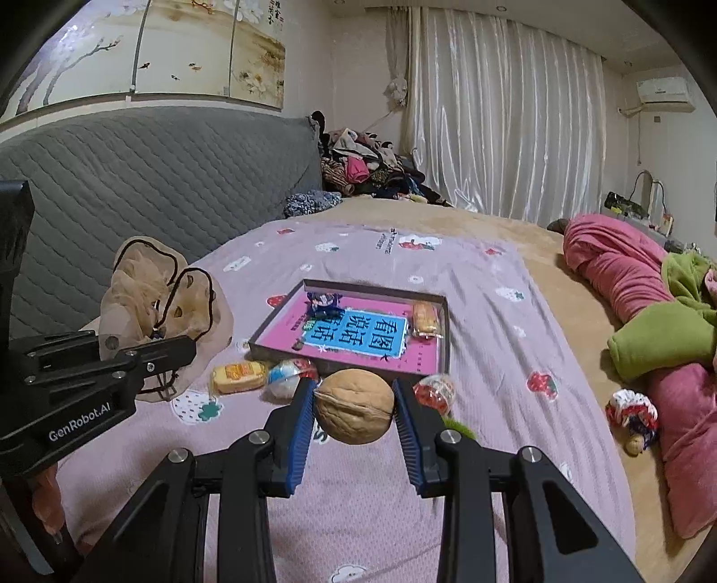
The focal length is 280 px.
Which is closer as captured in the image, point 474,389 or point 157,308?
point 157,308

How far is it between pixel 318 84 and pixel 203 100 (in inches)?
58.29

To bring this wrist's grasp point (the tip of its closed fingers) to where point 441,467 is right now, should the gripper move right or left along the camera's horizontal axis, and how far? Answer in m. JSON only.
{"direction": "right", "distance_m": 0.023}

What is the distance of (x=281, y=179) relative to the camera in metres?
1.28

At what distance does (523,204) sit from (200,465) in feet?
9.69

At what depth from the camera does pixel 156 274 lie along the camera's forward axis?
144mm

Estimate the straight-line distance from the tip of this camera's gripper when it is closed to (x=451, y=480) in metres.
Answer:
0.07

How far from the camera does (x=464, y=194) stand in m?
2.24

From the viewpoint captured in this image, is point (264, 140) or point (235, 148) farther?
point (264, 140)

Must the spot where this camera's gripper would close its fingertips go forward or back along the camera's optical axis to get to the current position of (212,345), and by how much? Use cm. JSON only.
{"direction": "forward", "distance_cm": 3.1}

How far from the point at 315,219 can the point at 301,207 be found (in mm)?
176

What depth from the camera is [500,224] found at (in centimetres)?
127.1

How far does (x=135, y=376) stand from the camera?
3.84 inches

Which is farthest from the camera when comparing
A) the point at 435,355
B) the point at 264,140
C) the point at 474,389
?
the point at 264,140

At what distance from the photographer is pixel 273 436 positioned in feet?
0.25

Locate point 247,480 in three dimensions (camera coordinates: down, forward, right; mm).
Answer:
(42, 57, -28)

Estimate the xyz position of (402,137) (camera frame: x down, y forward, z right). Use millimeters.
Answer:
(-1725, 2279, 454)

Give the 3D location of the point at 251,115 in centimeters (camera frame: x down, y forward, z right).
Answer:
(-103.3, 108.0, -54.4)

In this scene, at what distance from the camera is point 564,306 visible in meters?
0.56

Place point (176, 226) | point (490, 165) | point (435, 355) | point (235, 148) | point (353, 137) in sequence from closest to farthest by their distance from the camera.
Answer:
point (435, 355), point (176, 226), point (235, 148), point (353, 137), point (490, 165)

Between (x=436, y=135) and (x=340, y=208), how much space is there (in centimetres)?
150.2

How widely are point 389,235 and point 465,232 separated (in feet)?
1.29

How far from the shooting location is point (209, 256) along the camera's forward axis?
754 millimetres

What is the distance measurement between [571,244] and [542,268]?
0.504 ft

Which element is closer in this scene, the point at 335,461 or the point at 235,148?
the point at 335,461

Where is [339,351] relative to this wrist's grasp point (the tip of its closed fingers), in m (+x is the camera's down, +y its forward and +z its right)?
(0.023, 0.307, -0.027)

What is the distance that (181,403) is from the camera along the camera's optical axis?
1.033 feet
